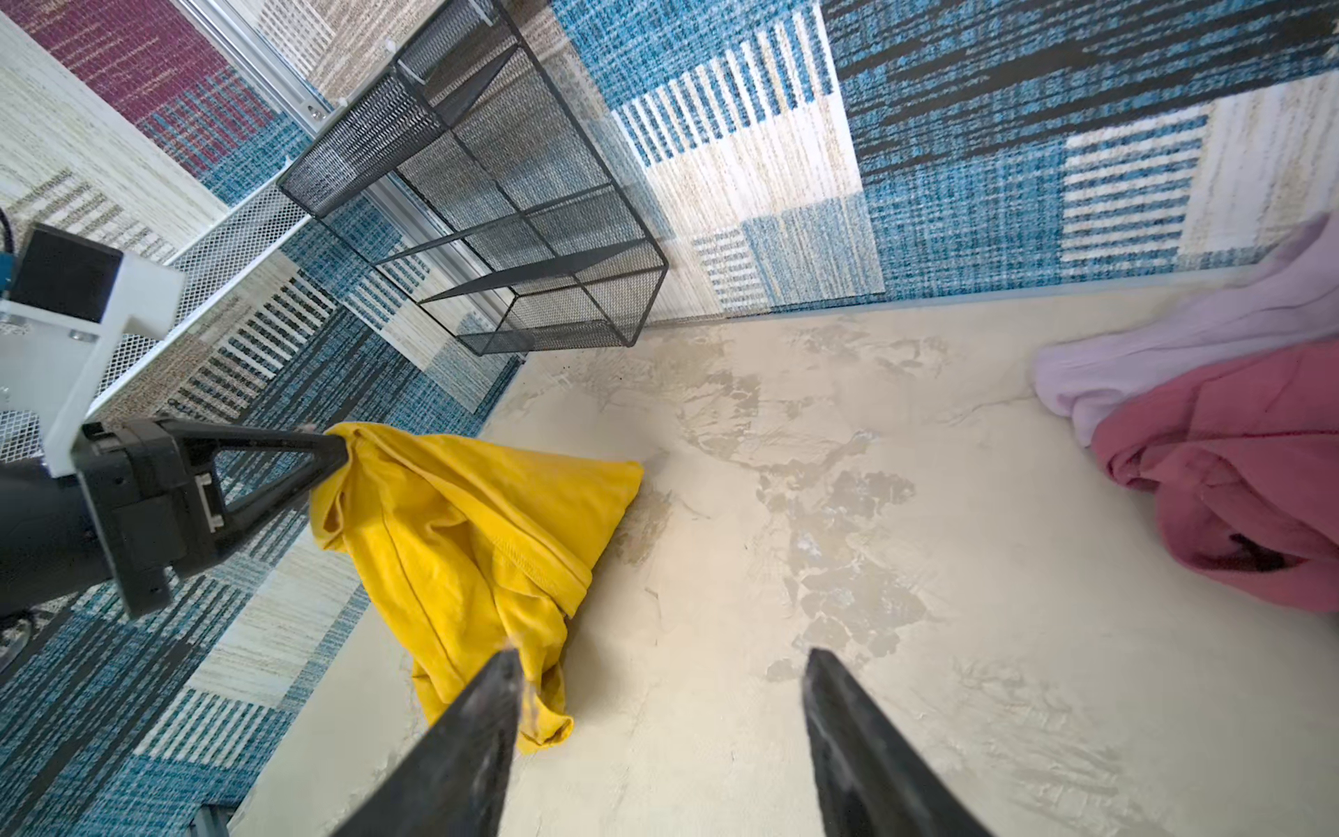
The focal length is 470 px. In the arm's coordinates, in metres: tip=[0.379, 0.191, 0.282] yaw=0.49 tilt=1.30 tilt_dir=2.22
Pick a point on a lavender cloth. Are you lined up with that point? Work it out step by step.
Lavender cloth: at (1160, 340)
Spot straight below the gripper: (900, 829)
Error right in the picture ≈ 0.242 m
Error up in the picture ≈ 0.209 m
Picture right, in the arm's axes = (cos(yaw), sin(yaw)) = (cos(0.49), sin(0.49)) = (0.882, 0.471)
Picture up, in the arm's axes = (-sin(yaw), cos(yaw)) = (-0.471, 0.882)
Move = error right × picture right + error up × picture up = 0.242 × (0.882, 0.471) + 0.209 × (-0.471, 0.882) = (0.115, 0.298) m
Goal = tip + move = (0.379, 0.191) + (0.115, 0.298) = (0.494, 0.489) m
Distance to move = √(0.115² + 0.298²) = 0.319 m
Lined up (within 0.02 m)? 0.319 ≥ 0.02, so no
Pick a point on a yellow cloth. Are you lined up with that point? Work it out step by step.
Yellow cloth: at (464, 522)
Spot straight below the gripper: (900, 829)
Error right in the picture ≈ -0.217 m
Error up in the picture ≈ 0.162 m
Picture right, in the arm's axes = (cos(yaw), sin(yaw)) = (cos(0.49), sin(0.49)) = (0.882, 0.471)
Picture up, in the arm's axes = (-sin(yaw), cos(yaw)) = (-0.471, 0.882)
Move = error right × picture right + error up × picture up = -0.217 × (0.882, 0.471) + 0.162 × (-0.471, 0.882) = (-0.268, 0.041) m
Goal = tip + move = (0.379, 0.191) + (-0.268, 0.041) = (0.111, 0.232) m
Distance to move = √((-0.268)² + 0.041²) = 0.271 m
Lined up (within 0.02 m)? 0.271 ≥ 0.02, so no
